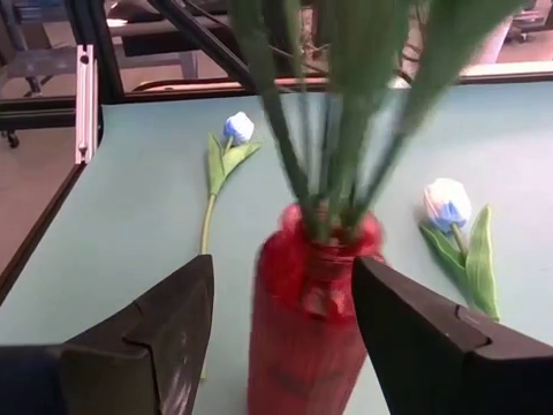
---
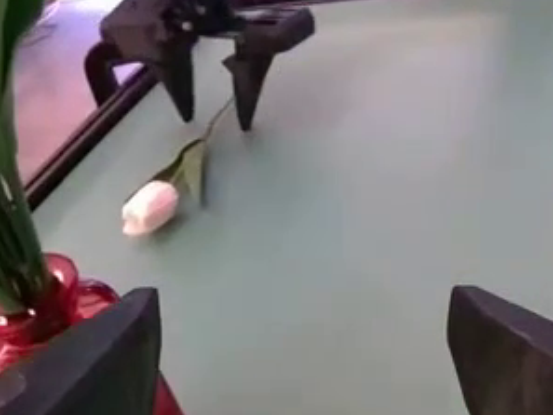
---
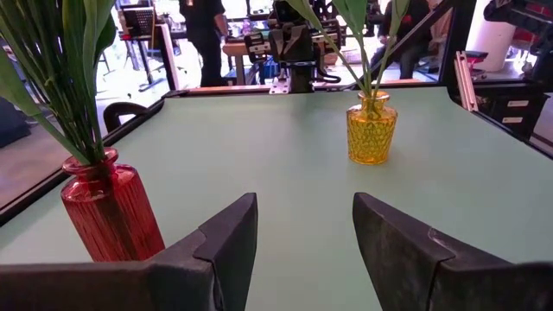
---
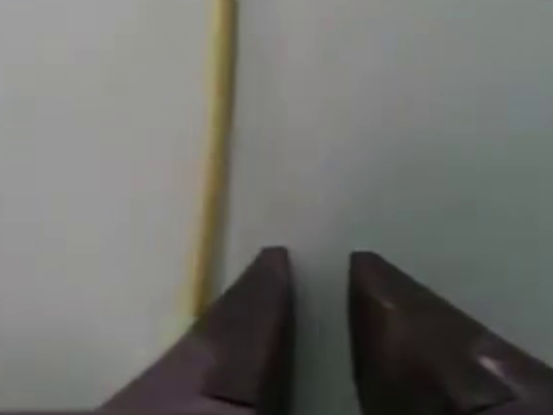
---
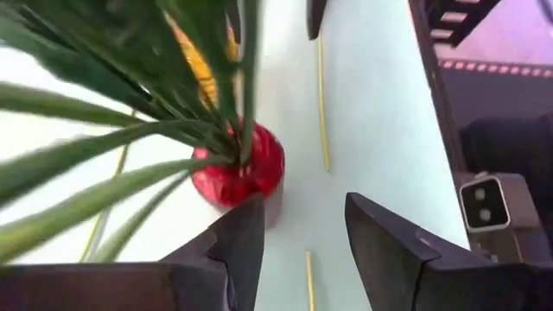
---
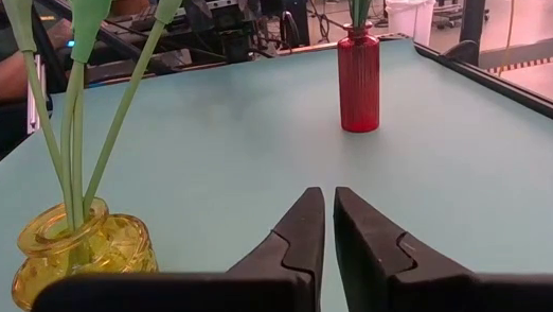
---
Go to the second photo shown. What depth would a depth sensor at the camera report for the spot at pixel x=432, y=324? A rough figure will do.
31 centimetres
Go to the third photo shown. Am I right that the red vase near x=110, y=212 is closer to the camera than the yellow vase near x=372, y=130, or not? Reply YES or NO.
YES
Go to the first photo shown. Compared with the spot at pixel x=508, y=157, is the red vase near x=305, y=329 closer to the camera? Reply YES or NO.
YES
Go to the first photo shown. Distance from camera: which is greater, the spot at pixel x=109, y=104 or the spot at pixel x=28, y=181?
the spot at pixel x=28, y=181
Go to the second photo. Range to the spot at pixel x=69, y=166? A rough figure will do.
51 centimetres
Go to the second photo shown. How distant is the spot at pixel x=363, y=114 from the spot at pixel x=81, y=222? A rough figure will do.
24 centimetres
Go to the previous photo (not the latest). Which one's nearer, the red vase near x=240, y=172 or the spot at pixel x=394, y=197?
the red vase near x=240, y=172
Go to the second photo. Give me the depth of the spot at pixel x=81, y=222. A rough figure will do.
45 centimetres
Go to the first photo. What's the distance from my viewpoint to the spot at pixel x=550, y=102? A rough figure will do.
55 centimetres
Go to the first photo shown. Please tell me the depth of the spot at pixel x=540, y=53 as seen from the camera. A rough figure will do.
331 centimetres
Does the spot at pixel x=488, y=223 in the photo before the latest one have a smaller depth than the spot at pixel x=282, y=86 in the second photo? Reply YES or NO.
YES
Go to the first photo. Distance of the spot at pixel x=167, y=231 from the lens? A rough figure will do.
33 centimetres
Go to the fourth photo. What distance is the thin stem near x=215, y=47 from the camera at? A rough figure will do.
11 centimetres
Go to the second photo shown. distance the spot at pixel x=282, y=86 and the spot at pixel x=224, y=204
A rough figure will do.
17 centimetres
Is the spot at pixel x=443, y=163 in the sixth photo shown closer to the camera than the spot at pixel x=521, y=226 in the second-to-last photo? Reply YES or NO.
NO
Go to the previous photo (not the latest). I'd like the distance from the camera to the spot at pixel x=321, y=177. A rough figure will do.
27 centimetres
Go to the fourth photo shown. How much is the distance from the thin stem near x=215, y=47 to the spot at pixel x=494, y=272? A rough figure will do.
6 centimetres
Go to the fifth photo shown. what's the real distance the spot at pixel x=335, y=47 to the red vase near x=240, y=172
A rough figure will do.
25 centimetres
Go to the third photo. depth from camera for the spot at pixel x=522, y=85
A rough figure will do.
67 centimetres
